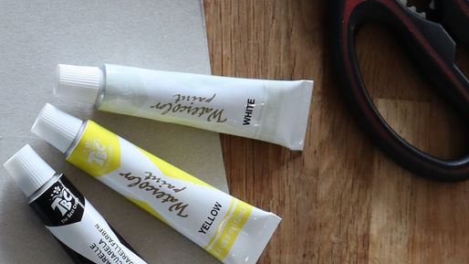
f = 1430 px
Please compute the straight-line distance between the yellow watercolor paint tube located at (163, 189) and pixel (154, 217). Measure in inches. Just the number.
0.6
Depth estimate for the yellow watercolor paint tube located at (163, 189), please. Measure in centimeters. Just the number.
46.8
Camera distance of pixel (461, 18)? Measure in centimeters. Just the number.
48.5
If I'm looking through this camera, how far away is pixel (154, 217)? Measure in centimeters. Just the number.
48.0
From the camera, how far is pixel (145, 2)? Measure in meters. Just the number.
0.481
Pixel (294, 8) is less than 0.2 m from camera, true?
no
